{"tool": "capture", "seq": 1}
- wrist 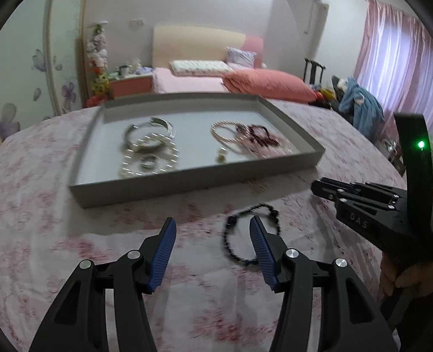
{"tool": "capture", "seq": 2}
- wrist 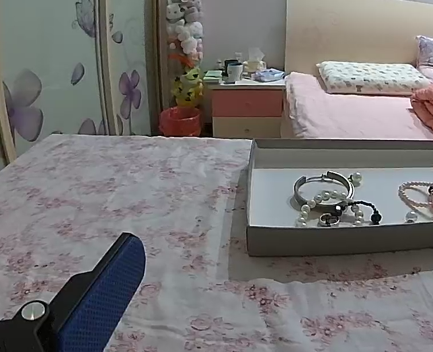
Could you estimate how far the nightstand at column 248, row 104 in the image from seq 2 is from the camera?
84.3 inches

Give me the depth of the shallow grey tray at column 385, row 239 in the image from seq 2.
11.8 inches

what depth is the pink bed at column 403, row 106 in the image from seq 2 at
65.8 inches

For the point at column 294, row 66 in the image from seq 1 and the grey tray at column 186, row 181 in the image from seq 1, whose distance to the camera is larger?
the point at column 294, row 66 in the image from seq 1

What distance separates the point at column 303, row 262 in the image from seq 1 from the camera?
2.6 inches

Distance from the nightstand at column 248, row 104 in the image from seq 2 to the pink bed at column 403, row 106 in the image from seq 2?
36.6 inches

